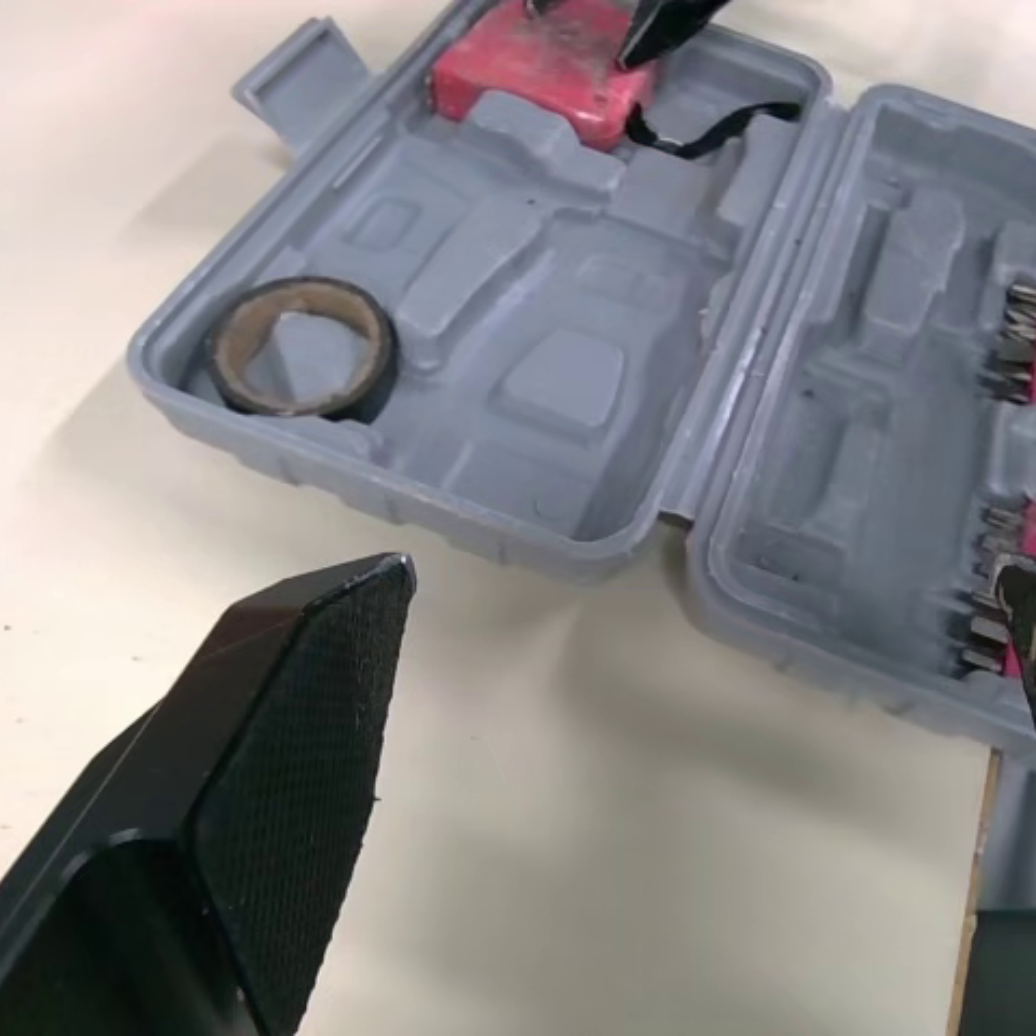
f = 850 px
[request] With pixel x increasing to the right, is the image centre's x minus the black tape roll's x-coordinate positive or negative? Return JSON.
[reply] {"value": "positive"}
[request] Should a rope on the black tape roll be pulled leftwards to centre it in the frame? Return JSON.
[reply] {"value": "no"}
